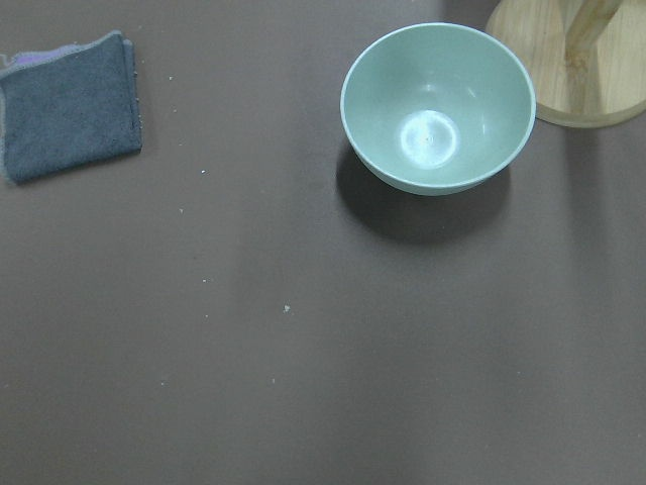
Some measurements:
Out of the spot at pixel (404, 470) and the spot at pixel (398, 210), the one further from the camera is the spot at pixel (398, 210).
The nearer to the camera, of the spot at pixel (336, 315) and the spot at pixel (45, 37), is the spot at pixel (336, 315).
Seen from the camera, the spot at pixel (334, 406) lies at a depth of thirty-three centimetres.
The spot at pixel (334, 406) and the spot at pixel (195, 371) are eleven centimetres apart.
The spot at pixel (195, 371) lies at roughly thirty-five centimetres from the camera.
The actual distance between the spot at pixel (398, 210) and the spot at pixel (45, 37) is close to thirty-eight centimetres.
